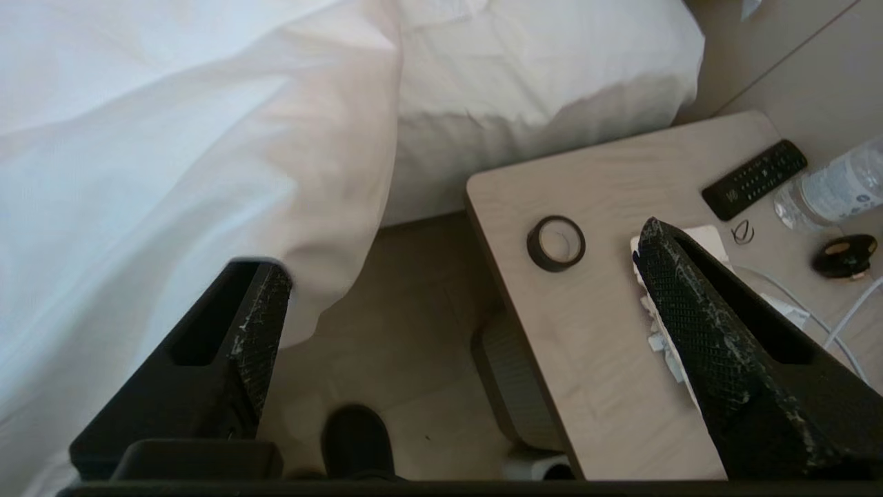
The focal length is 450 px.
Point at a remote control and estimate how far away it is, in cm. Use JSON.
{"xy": [754, 178], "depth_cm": 54.1}
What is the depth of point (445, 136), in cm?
45.6
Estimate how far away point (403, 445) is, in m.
0.855
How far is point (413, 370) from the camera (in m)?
0.892
